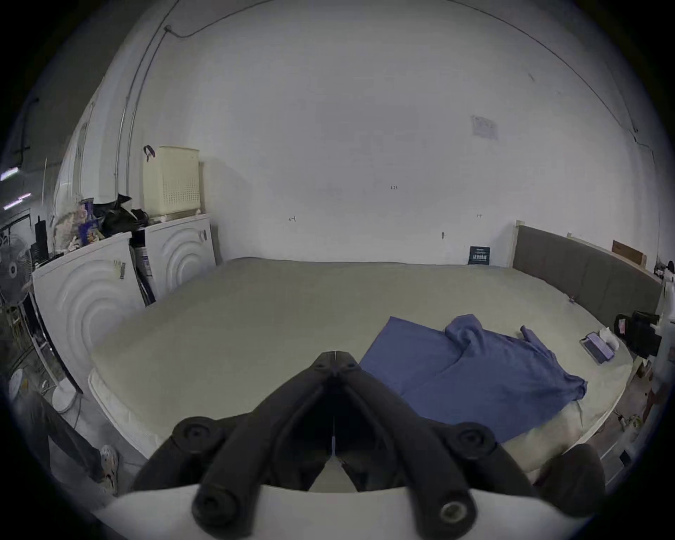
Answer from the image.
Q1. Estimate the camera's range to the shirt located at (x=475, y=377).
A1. It's 34.9 centimeters away.

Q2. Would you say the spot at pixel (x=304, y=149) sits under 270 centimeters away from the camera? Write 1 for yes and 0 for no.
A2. 1

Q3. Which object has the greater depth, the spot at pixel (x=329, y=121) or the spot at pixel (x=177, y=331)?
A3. The spot at pixel (x=329, y=121) is further away.

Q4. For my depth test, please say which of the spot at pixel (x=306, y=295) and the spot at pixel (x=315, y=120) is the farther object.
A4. Probably the spot at pixel (x=315, y=120).

